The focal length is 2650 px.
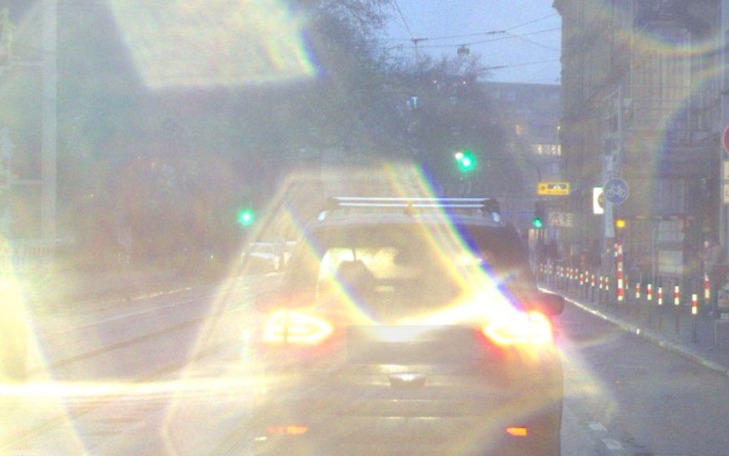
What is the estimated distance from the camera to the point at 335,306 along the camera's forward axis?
14819mm

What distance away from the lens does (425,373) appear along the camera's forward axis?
48.3 ft

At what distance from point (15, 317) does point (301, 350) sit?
20.2ft

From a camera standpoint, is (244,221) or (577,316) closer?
(244,221)

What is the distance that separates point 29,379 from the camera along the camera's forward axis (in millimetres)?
20431

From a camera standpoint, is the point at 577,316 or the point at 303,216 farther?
the point at 577,316

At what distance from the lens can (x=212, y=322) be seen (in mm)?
14751

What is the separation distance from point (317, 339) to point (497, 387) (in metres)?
1.05

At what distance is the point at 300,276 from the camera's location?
14.8m

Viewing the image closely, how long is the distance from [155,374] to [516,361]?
200 cm

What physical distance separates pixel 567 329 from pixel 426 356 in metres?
0.81

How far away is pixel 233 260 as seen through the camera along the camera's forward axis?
14804 mm

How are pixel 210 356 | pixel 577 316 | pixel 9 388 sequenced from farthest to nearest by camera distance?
pixel 9 388 > pixel 577 316 > pixel 210 356

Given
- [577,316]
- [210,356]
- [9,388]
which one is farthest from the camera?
[9,388]

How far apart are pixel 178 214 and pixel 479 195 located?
5.55ft

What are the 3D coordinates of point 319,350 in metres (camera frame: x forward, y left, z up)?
(14.84, 0.25, -0.68)

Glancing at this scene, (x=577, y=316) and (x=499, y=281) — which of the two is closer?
(x=499, y=281)

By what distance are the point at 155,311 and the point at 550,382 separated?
223 cm

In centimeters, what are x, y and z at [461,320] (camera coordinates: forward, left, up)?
(1475, -54, -51)

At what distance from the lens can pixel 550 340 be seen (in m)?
14.9

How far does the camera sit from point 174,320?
48.2ft

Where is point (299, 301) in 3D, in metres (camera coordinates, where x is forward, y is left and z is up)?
(14.76, 0.36, -0.41)

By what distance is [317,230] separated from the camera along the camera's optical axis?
1479cm
